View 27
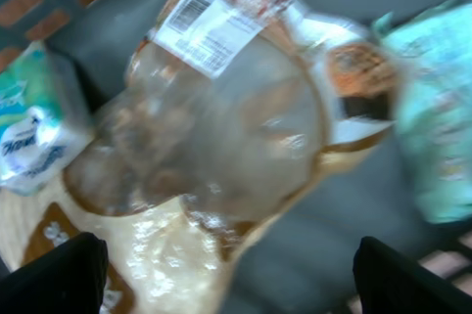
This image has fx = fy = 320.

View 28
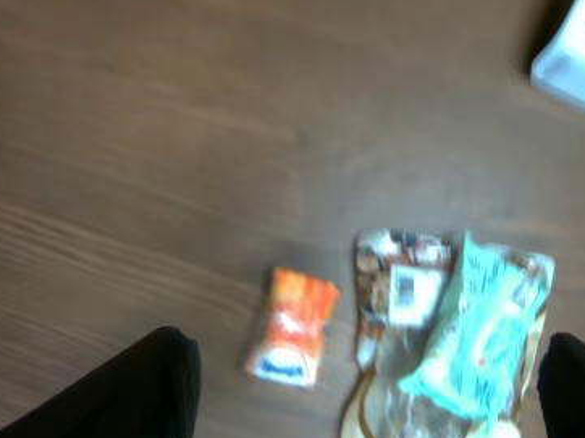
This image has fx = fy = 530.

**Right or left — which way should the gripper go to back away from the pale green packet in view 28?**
left

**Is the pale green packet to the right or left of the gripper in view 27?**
right

